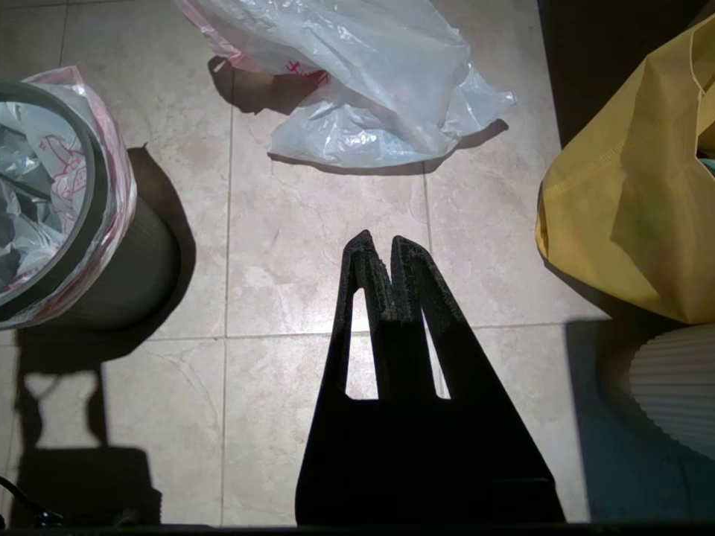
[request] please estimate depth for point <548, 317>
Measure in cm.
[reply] 67.8 centimetres.
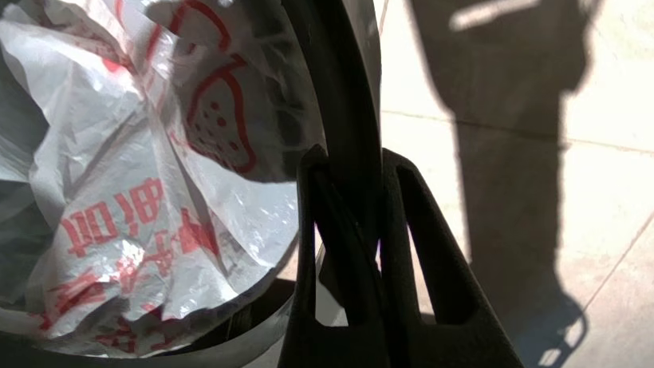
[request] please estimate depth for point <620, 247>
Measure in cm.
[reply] 53.9 centimetres.
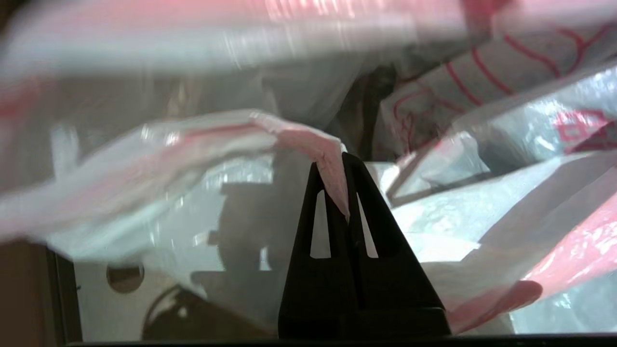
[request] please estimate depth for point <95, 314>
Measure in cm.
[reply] 46.6 centimetres.
